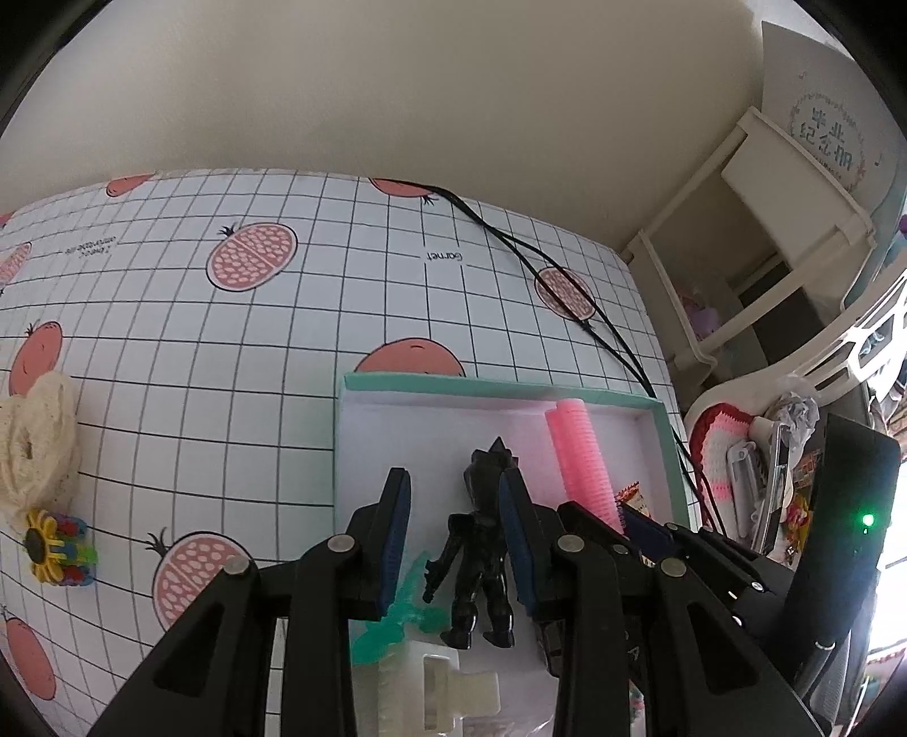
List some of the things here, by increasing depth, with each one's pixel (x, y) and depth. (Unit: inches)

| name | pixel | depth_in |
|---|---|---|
| green plastic toy | [407, 606] | 5.0 |
| black toy figure | [480, 534] | 6.1 |
| pink plastic cylinder | [593, 488] | 6.6 |

